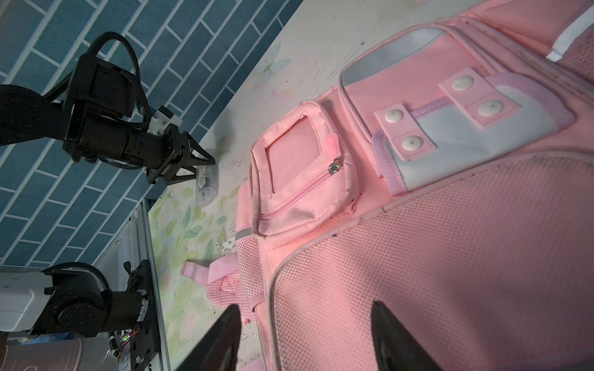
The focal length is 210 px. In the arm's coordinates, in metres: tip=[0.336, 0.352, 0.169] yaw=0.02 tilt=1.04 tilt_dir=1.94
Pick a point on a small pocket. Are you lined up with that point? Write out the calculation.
Small pocket: at (306, 184)
Going straight down, the gripper lands at: (342, 312)
Gap right in the image ≈ -0.031 m
Gap up in the image ≈ 0.104 m
Image right, in the arm's axes = (cos(yaw), sin(yaw)) = (cos(0.02), sin(0.02)) = (1.000, 0.020)
Image up, in the arm's axes = (-sin(yaw), cos(yaw)) = (-0.020, 1.000)
Move = gap right · image right + gap up · image up = -0.031 · (1.000, 0.020) + 0.104 · (-0.020, 1.000) = (-0.033, 0.103) m
New position = tip + move = (0.336, 0.352) + (-0.033, 0.103) = (0.303, 0.455) m
Length of the move = √((-0.033)² + 0.103²) = 0.108 m
Lined up (within 0.02 m)? 0.108 ≥ 0.02, so no
